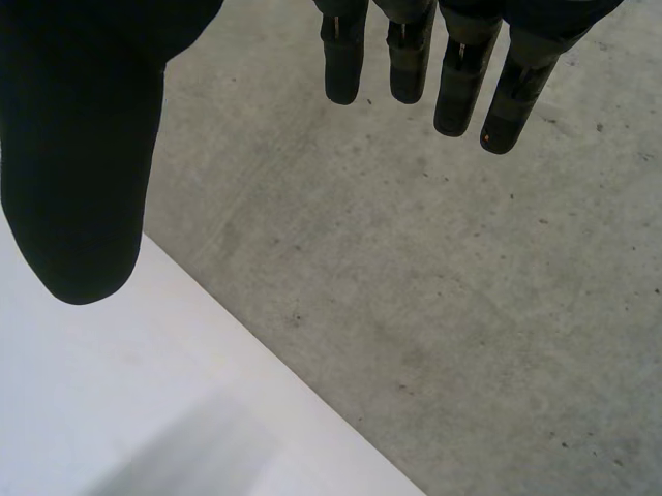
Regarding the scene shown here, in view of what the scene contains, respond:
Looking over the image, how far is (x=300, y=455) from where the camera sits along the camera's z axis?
1.721 feet

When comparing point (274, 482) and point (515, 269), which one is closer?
point (274, 482)

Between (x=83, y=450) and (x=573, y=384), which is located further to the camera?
(x=573, y=384)

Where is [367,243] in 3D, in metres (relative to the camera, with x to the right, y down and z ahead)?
(0.065, -0.002, 0.660)

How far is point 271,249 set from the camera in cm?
69.7

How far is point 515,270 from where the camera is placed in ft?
2.01

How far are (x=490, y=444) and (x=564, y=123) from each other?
0.50 m

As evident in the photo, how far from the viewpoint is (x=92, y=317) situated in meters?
0.47

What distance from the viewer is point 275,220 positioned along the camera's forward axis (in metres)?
0.69

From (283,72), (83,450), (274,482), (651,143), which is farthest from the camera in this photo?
(283,72)

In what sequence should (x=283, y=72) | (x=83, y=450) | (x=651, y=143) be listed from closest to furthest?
(x=83, y=450) < (x=651, y=143) < (x=283, y=72)

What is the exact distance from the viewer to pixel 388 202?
2.134 ft

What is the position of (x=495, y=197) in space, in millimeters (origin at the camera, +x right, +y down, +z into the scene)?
(255, -71, 615)

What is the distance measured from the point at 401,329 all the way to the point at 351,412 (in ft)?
0.55

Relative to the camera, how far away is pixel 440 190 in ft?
2.08

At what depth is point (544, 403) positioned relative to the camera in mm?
612

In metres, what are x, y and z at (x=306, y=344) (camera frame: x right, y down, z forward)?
(-0.035, 0.169, 0.690)

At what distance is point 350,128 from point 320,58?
12.7cm

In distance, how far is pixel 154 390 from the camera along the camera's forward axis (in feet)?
1.46

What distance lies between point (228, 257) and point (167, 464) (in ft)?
1.26

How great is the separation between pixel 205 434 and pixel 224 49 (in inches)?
23.82

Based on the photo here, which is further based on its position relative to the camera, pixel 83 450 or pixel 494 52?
pixel 494 52

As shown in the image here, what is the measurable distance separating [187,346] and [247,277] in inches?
7.23
